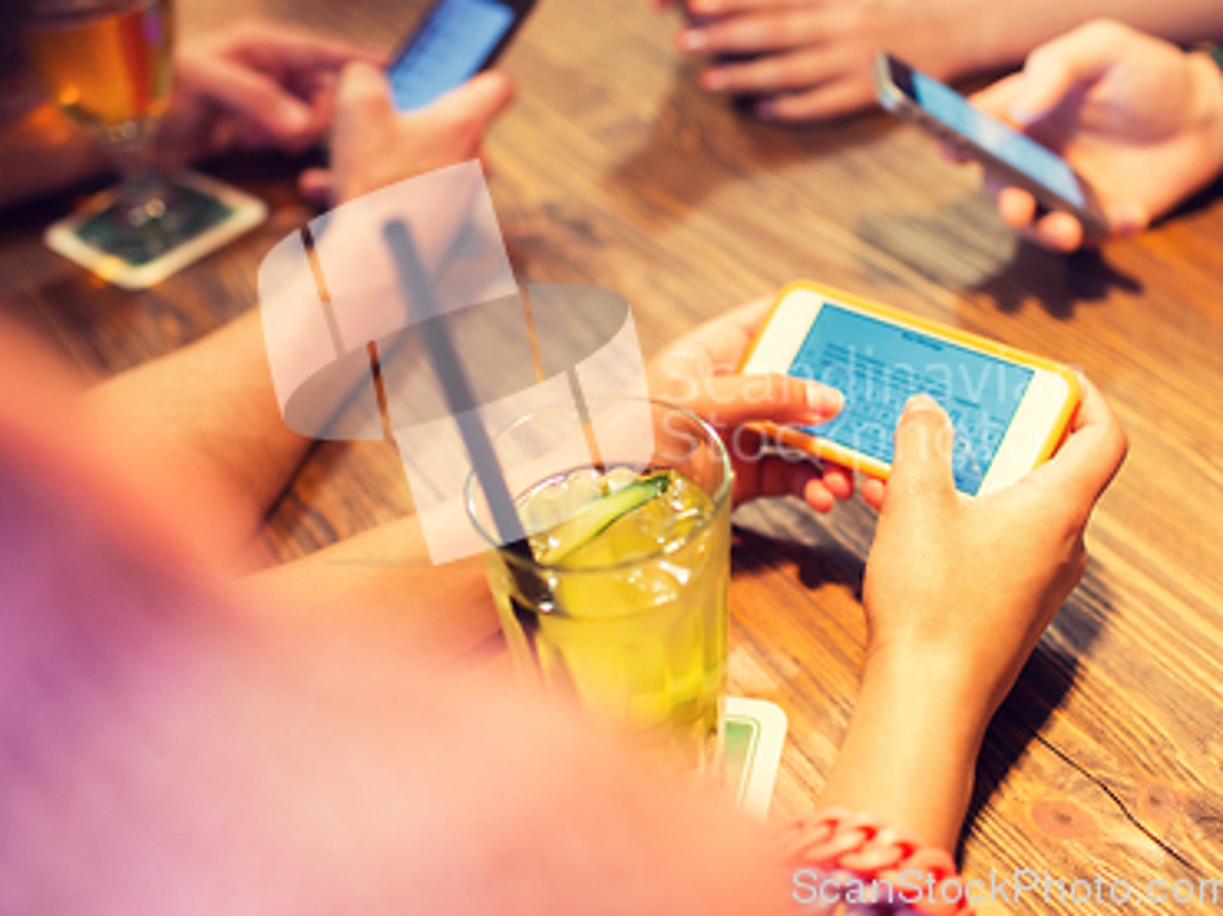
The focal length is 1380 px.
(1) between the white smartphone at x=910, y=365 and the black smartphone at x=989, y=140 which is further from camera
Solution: The black smartphone
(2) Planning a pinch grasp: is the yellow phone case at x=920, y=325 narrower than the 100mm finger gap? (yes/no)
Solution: Yes
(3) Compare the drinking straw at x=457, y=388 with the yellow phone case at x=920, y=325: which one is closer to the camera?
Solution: The drinking straw
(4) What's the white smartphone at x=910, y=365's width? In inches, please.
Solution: 2.2in
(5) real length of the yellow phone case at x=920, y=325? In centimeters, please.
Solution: 11.8cm
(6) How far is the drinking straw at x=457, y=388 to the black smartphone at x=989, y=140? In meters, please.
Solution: 0.320m
